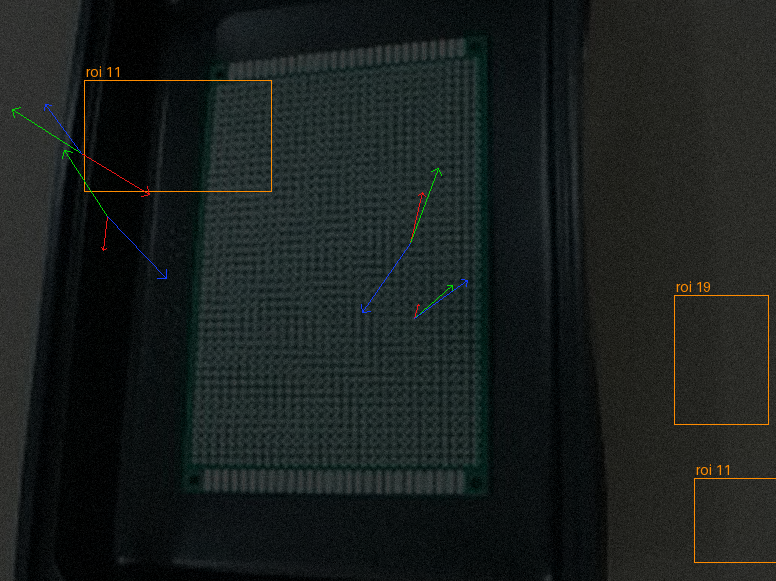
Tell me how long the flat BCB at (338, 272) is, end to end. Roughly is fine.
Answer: around 12 centimeters
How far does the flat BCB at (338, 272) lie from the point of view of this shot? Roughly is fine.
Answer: around 27 centimeters
